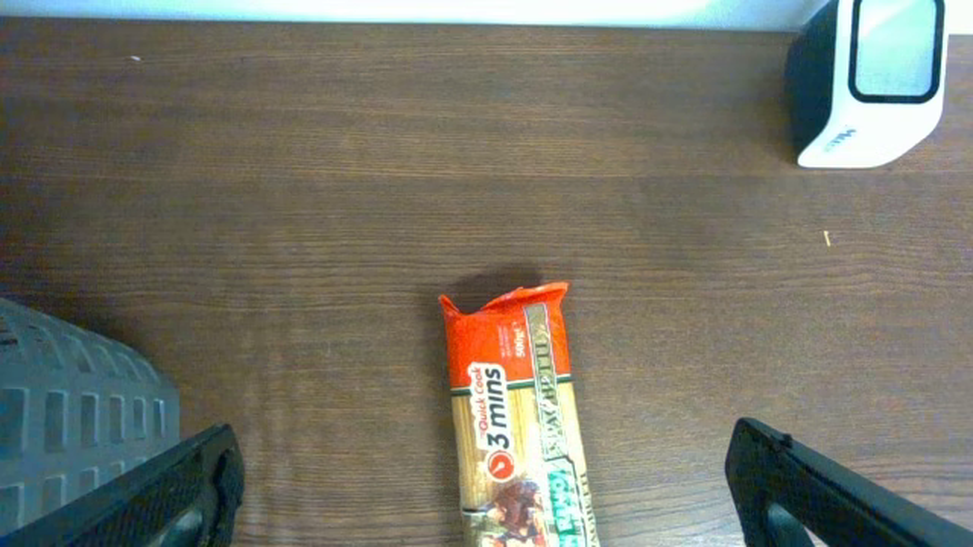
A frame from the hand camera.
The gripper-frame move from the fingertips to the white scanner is 285 millimetres to the right, 49 millimetres up and 333 millimetres forward.
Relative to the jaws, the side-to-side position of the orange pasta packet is 14 millimetres to the right.
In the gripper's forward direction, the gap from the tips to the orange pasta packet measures 176 millimetres.
